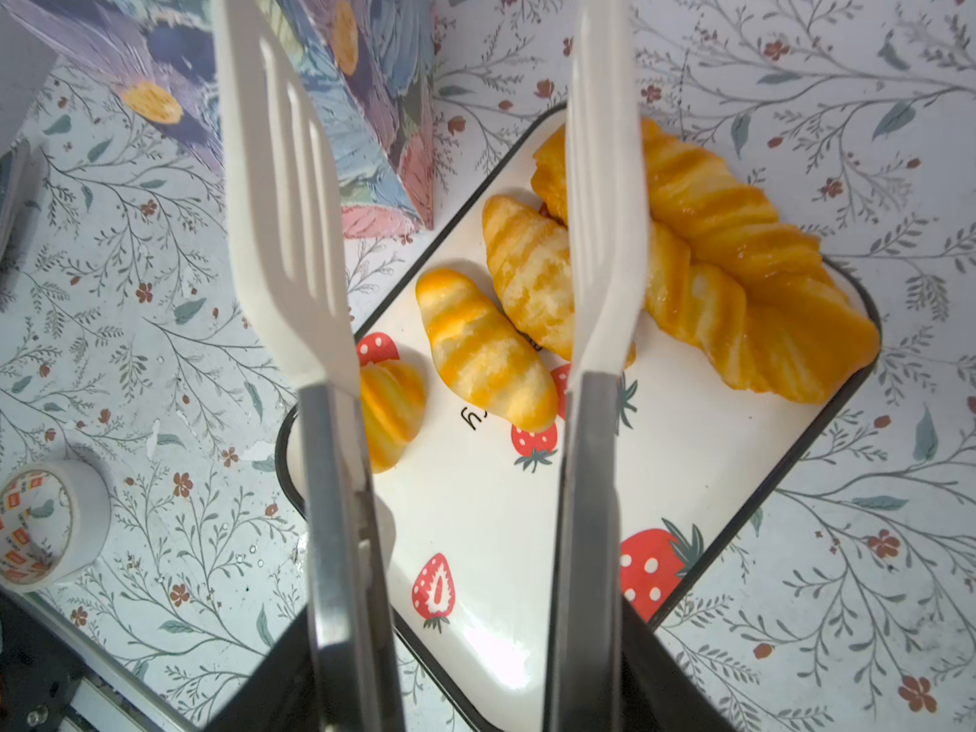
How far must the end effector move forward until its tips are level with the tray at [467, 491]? 159 mm.
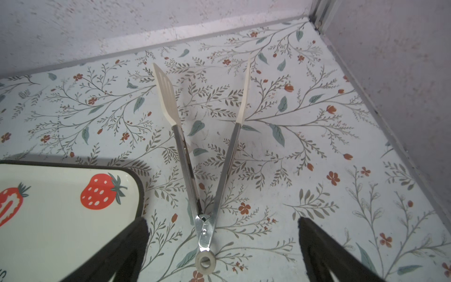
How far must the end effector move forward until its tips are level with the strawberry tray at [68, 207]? 89 mm.
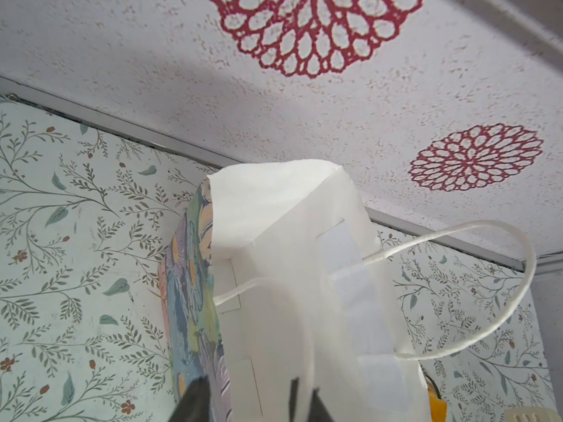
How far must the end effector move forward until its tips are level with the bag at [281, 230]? 196 mm.
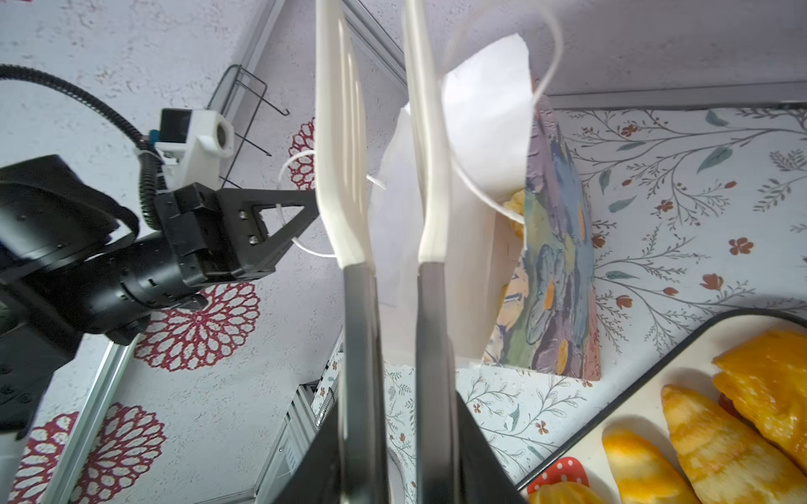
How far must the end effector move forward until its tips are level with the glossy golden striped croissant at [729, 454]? 70 mm.
